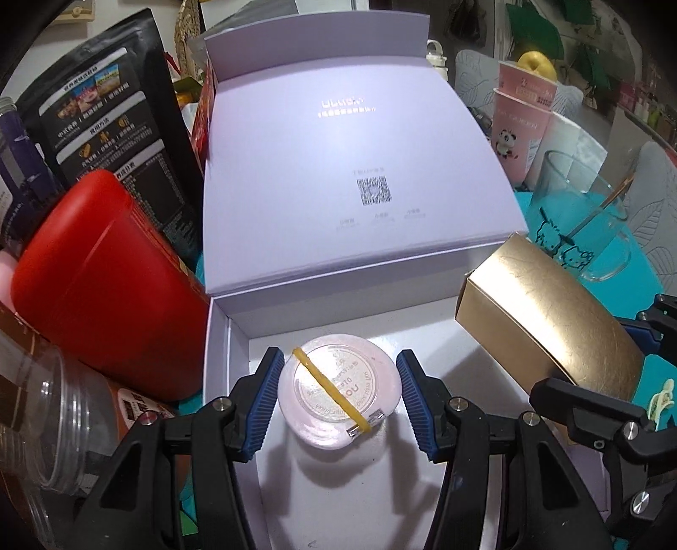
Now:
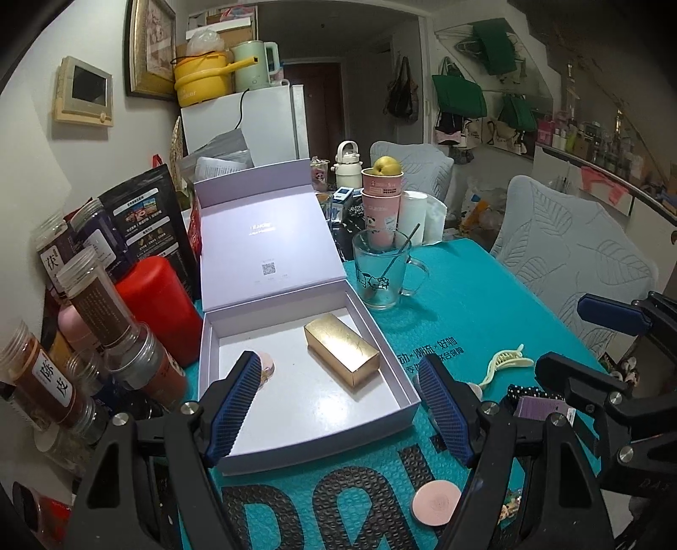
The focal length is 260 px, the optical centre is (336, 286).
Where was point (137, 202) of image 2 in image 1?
[84, 79]
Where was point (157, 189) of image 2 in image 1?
[124, 50]
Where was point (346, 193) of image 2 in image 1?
hidden
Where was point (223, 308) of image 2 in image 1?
[256, 287]
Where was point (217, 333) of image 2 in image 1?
[243, 331]
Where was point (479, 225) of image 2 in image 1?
hidden
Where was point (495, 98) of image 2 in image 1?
[569, 45]
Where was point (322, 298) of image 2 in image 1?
hidden
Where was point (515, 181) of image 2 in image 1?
[649, 146]
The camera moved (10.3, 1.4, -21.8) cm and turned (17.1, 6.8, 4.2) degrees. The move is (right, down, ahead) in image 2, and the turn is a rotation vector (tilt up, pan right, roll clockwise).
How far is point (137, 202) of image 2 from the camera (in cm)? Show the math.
Same point in image 1: (84, 79)
Lens distortion: too large to triangulate
Depth: about 30.5 cm
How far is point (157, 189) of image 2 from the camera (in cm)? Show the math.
Same point in image 1: (124, 50)
Lens distortion: too large to triangulate
Depth: about 32.5 cm
